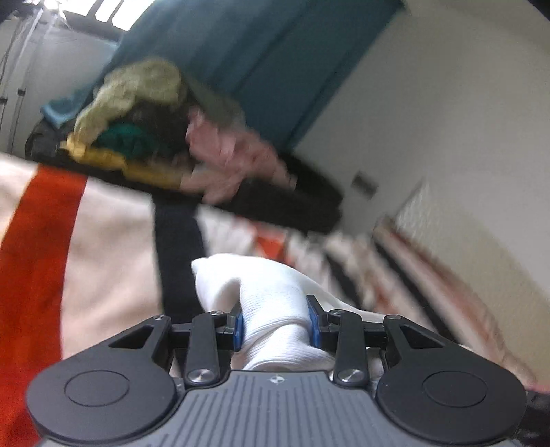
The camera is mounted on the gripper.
Of the striped bed at 110,248 and the wall at 447,103, the camera is farther from the wall.
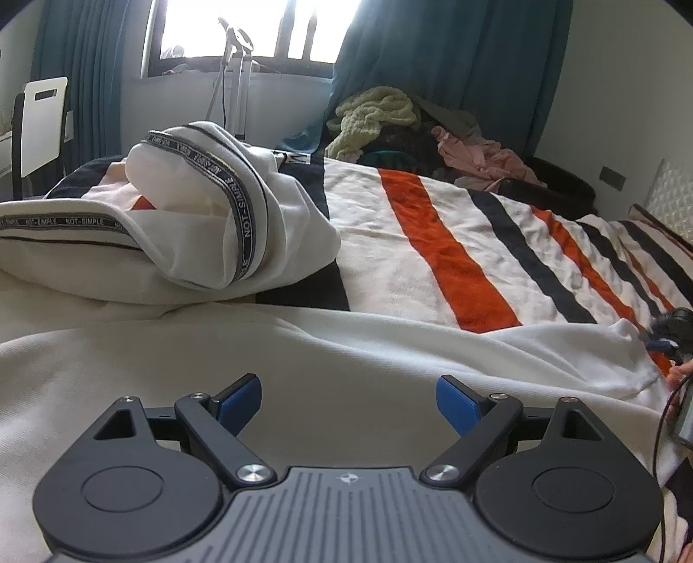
Of the striped blanket at 455,242 and point 586,160, the camera is farther from point 586,160.
